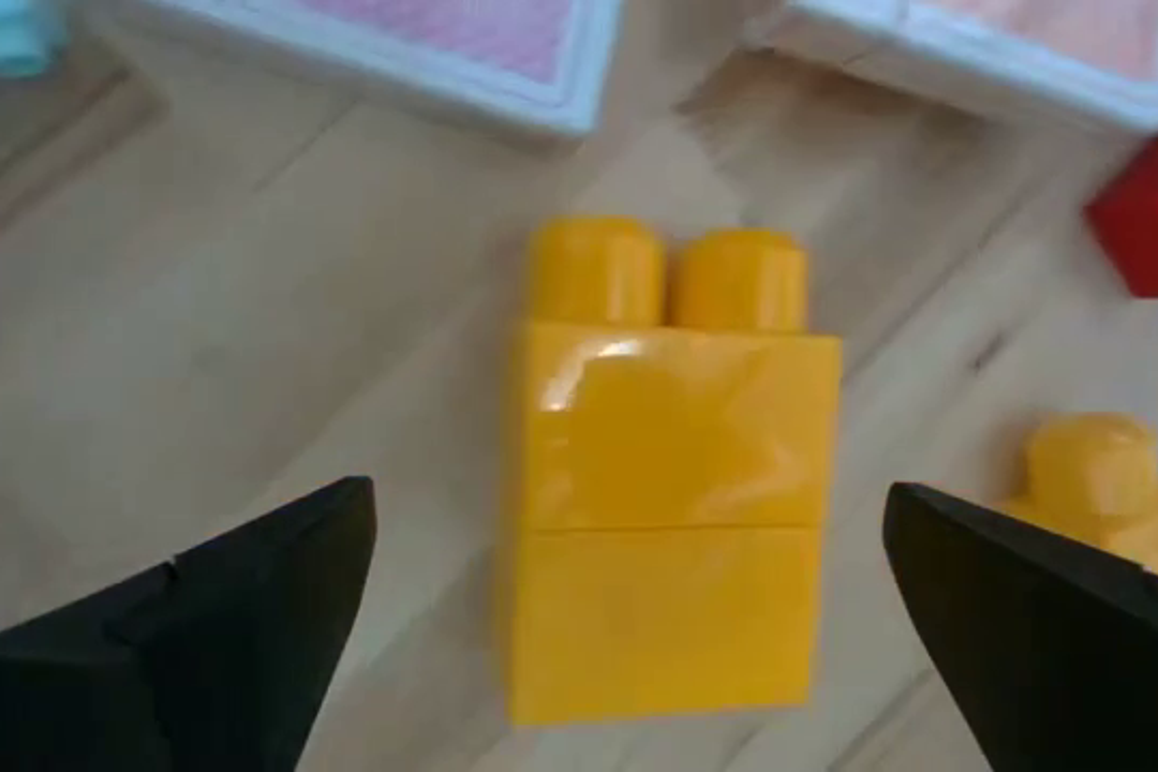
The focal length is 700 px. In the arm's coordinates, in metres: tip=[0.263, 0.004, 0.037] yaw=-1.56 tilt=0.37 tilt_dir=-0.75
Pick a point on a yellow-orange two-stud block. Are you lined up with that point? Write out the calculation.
Yellow-orange two-stud block: pixel (672, 472)
Spot straight below the gripper: (600, 481)
Gap right in the picture ≈ 0.013 m
Gap up in the picture ≈ 0.001 m
Picture right, in the arm's axes = (cos(yaw), sin(yaw)) = (cos(-1.56), sin(-1.56)) = (0.011, -1.000)
Picture up, in the arm's axes = (-sin(yaw), cos(yaw)) = (1.000, 0.011)
Move = gap right × picture right + gap up × picture up = 0.013 × (0.011, -1.000) + 0.001 × (1.000, 0.011) = (0.001, -0.013) m
Goal = tip + move = (0.263, 0.004) + (0.001, -0.013) = (0.264, -0.009) m
Length of the move = √(0.001² + (-0.013)²) = 0.013 m
Lined up (within 0.02 m)? 0.013 < 0.02, so yes
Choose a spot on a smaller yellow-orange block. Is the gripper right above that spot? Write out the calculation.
Smaller yellow-orange block: pixel (1109, 511)
Spot straight below the gripper: (600, 481)
Gap right in the picture ≈ 0.126 m
Gap up in the picture ≈ -0.015 m
Picture right, in the arm's axes = (cos(yaw), sin(yaw)) = (cos(-1.56), sin(-1.56)) = (0.011, -1.000)
Picture up, in the arm's axes = (-sin(yaw), cos(yaw)) = (1.000, 0.011)
Move = gap right × picture right + gap up × picture up = 0.126 × (0.011, -1.000) + (-0.015) × (1.000, 0.011) = (-0.014, -0.126) m
Goal = tip + move = (0.263, 0.004) + (-0.014, -0.126) = (0.249, -0.122) m
Length of the move = √((-0.014)² + (-0.126)²) = 0.127 m
Lined up (within 0.02 m)? 0.127 ≥ 0.02, so no
